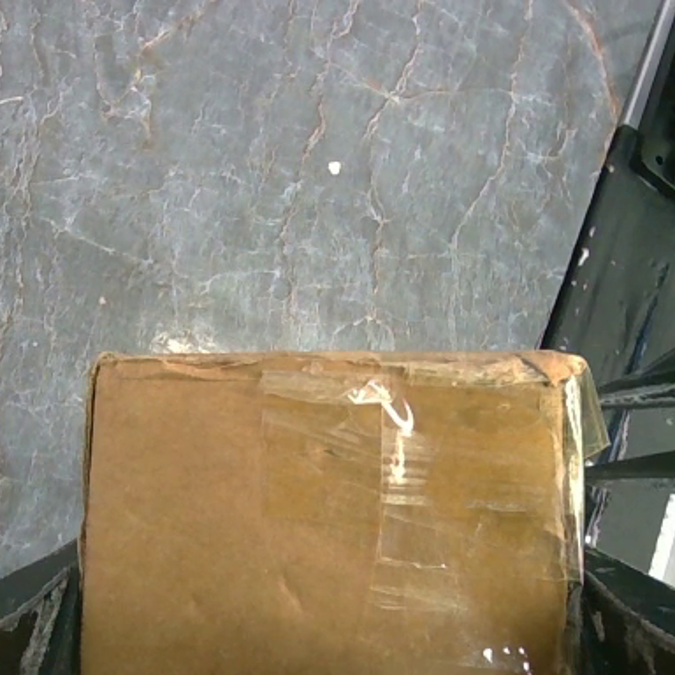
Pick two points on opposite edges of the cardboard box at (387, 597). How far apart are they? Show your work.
Physical size ≈ 6.7 cm
Opposite edges: (85, 597), (575, 597)
Size in pixels = 575 - 85 = 490 px
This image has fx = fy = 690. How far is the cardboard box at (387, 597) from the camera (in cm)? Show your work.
Depth = focal length * physical size / size in pixels = 690 * 6.7 / 490 = 9.4 cm
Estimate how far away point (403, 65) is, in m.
0.371
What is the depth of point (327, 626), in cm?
9.3
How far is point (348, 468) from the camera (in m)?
0.094
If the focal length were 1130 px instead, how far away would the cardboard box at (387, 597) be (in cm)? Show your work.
Depth = focal length * physical size / size in pixels = 1130 * 6.7 / 490 = 15.5 cm
